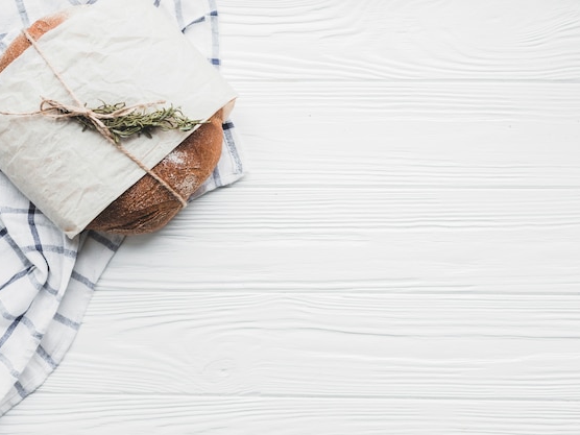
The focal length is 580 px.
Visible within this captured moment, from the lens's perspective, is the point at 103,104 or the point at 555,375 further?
the point at 555,375

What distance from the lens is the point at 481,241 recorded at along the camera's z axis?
0.93 meters

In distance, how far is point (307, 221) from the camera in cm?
92

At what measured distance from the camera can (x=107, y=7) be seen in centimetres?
79

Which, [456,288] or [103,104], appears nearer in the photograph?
[103,104]

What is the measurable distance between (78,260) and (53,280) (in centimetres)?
5

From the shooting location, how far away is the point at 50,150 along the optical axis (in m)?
0.77

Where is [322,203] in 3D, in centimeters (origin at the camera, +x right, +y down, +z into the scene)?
(5, -2, 92)

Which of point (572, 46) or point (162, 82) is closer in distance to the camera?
point (162, 82)

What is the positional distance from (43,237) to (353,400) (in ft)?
1.73

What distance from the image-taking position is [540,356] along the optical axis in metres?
0.92

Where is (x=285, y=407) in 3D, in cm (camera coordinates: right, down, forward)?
(-1, 29, 89)

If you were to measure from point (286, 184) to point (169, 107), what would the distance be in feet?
0.78

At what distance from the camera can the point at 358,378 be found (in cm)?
90

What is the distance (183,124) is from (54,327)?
1.23 feet

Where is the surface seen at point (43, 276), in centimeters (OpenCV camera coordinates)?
(-36, 9, 84)

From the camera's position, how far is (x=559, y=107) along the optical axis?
958 millimetres

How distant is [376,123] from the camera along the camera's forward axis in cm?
94

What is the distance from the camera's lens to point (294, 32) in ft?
3.13

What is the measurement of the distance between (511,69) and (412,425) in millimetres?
595

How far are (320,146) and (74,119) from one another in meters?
0.37
